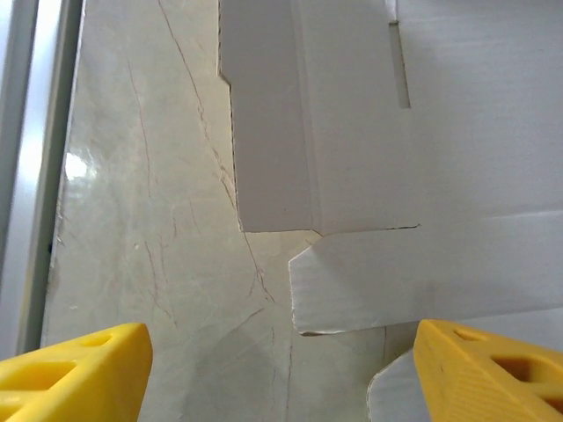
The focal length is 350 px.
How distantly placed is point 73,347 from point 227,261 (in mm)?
65

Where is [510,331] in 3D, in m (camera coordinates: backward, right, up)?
(-0.117, 0.080, -0.041)

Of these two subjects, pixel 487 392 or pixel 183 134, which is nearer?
pixel 487 392

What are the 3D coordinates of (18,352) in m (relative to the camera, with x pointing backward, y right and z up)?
(-0.124, -0.094, -0.051)

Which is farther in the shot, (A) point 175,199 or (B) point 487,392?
(A) point 175,199

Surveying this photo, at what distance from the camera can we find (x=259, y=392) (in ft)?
0.430

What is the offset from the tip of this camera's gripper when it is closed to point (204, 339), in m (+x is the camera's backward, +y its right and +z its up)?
(-0.039, -0.029, -0.014)

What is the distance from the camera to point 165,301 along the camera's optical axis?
13.2 centimetres

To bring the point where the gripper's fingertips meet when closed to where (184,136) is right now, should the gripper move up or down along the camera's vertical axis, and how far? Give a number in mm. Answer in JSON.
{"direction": "up", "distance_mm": 66}

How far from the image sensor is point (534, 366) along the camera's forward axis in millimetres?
70

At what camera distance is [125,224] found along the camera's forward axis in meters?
0.133

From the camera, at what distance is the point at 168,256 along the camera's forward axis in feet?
0.438

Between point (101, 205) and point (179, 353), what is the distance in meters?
0.064

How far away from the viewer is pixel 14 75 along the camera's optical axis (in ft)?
0.442

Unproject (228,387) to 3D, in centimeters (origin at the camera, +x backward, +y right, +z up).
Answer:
(-13.0, -1.9, -6.6)

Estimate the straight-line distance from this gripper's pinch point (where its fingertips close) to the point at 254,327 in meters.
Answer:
0.043

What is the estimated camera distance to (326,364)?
0.441 ft

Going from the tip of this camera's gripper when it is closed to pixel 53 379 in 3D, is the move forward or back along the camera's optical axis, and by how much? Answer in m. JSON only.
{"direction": "back", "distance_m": 0.020}

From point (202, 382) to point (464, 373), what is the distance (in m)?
0.095

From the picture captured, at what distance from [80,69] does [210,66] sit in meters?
0.052

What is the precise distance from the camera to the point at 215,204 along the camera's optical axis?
138 mm

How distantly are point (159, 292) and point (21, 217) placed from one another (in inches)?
2.33

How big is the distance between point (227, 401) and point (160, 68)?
0.442 ft

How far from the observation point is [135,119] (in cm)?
13.8
